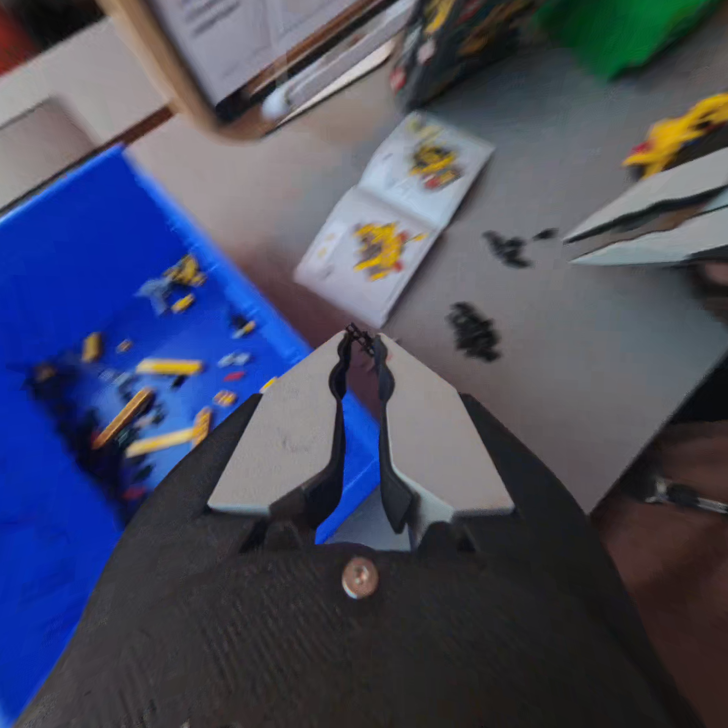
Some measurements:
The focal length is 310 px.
I need the actual distance from the open instruction booklet at [394, 220] to the partly built yellow model at [677, 134], not the on-screen one. Measure in millimetres. A rough figure will do. Answer: 281 millimeters
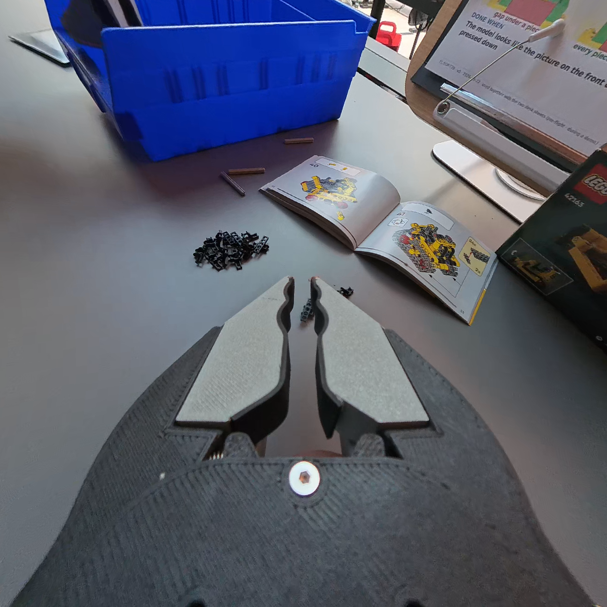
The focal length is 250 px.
I need the actual distance from the printed sheet at [525, 65] to the open instruction booklet at [377, 223], not the on-screen one. Measure in millimetres. A rough figure will do. Answer: 184 millimeters
